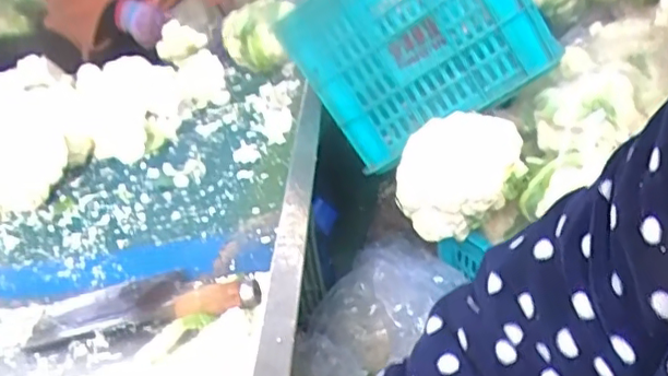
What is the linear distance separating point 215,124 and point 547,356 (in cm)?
98.1

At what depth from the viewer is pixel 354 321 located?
3.087 ft

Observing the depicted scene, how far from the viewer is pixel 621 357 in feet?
0.79

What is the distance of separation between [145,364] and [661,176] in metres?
0.51

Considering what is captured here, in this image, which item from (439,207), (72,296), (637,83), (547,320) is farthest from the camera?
(637,83)

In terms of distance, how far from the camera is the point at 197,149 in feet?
3.52

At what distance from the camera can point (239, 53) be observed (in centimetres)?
140.0

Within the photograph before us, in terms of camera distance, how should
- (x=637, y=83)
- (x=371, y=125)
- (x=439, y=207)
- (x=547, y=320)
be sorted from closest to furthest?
(x=547, y=320)
(x=439, y=207)
(x=637, y=83)
(x=371, y=125)

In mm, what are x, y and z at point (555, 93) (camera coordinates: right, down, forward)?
(310, -132, 910)

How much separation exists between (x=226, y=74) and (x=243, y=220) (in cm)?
71.1

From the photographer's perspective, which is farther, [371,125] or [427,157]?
[371,125]

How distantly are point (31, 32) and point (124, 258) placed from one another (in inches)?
74.69

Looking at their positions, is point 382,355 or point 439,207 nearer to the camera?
point 439,207

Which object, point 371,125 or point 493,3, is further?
point 371,125

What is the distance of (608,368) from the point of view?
0.25m

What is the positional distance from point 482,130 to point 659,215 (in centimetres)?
68.2

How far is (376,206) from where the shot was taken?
1583 millimetres

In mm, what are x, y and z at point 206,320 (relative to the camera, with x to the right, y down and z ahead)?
(-126, 131, 642)

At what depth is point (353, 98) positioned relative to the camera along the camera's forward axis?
40.14 inches

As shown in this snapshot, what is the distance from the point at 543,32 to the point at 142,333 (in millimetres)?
659

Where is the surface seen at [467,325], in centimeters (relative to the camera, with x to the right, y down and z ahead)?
(6.2, 6.3, 30.0)

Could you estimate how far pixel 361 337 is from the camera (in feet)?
3.12

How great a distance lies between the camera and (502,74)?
94.2 cm
